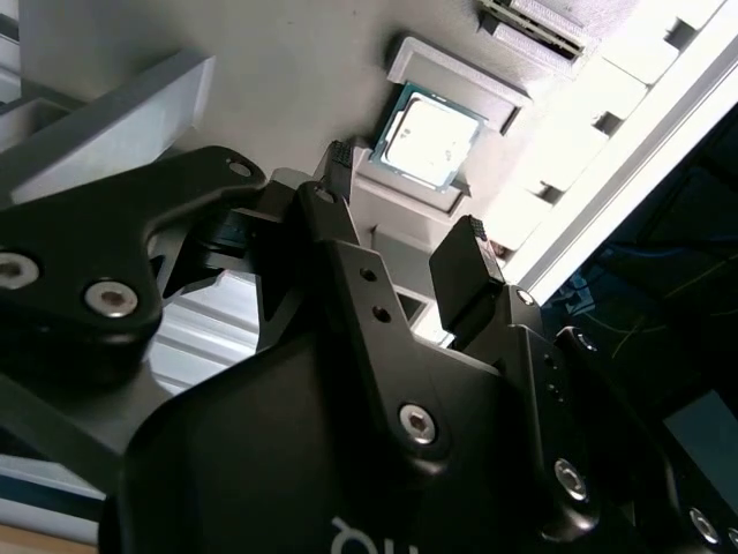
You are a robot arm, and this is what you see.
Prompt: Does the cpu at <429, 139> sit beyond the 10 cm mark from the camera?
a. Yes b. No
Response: a. Yes

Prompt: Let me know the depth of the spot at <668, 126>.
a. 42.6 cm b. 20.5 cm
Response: b. 20.5 cm

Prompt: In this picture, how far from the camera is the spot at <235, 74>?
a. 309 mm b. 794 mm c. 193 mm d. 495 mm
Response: c. 193 mm

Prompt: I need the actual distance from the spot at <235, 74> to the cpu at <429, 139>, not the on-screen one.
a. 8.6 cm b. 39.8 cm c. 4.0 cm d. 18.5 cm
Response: a. 8.6 cm

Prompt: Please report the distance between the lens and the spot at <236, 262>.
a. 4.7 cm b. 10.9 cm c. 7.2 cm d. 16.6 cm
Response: b. 10.9 cm

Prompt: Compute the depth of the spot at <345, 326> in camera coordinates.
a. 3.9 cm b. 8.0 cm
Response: b. 8.0 cm

